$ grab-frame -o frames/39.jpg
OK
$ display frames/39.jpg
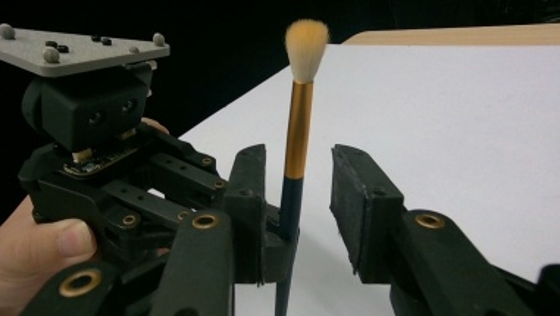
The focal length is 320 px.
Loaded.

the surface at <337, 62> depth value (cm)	54.2
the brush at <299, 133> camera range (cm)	10.6
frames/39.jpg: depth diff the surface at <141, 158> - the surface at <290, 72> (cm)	-40.1
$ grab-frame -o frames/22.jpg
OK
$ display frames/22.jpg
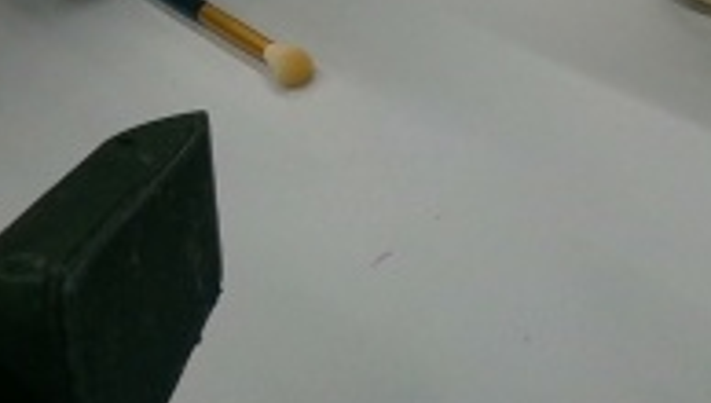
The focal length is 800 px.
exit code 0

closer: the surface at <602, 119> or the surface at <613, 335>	surface at <613, 335>
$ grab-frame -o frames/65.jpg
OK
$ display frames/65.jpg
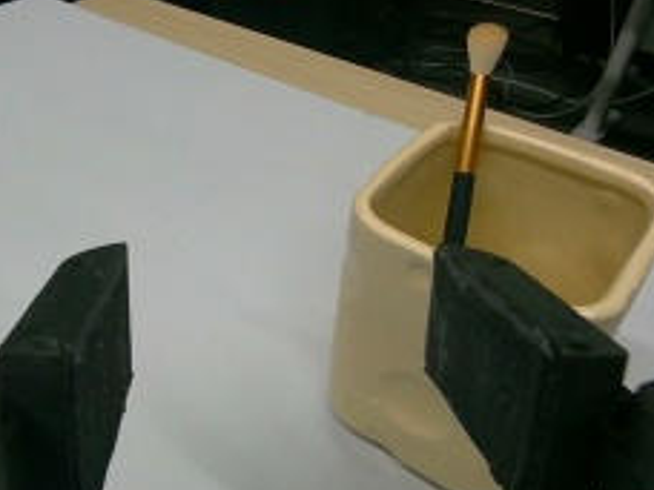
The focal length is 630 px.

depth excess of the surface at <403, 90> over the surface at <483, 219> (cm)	28.4
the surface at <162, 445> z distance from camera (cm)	24.6
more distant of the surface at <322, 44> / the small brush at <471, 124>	surface at <322, 44>
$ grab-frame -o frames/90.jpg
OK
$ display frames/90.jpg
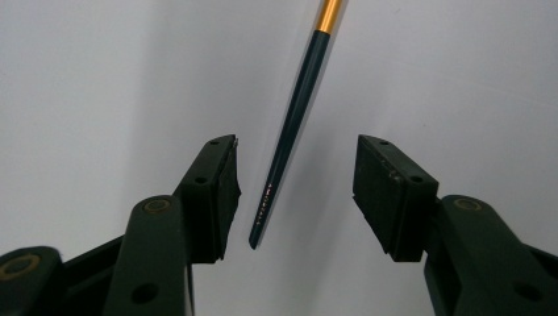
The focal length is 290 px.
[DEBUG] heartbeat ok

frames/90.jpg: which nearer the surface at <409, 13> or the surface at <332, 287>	surface at <409, 13>
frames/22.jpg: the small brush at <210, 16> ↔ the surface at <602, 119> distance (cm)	13.4
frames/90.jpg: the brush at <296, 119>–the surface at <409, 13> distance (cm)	6.6
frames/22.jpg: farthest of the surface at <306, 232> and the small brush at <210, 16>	small brush at <210, 16>
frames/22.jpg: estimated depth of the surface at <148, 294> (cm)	8.2
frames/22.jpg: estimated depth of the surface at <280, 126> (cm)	24.1
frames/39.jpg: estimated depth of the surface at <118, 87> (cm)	15.3
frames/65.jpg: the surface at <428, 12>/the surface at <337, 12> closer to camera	surface at <337, 12>
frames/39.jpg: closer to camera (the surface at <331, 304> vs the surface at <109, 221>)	surface at <109, 221>
